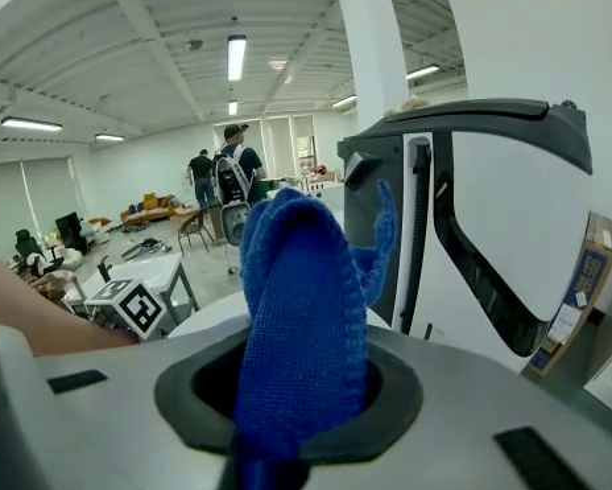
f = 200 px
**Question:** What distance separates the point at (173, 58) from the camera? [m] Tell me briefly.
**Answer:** It's about 1.56m away.

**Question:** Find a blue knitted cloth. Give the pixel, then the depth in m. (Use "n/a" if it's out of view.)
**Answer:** (305, 279), 0.08m

